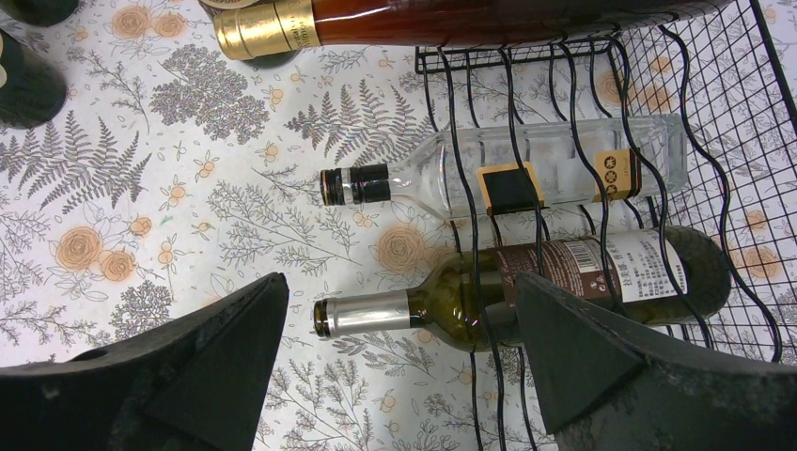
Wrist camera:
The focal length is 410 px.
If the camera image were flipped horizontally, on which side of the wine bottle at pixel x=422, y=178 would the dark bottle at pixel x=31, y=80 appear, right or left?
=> right
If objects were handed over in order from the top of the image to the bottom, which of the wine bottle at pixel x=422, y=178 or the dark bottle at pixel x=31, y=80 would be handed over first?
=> the dark bottle
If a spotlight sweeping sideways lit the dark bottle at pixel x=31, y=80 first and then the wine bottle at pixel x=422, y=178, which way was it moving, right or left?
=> right
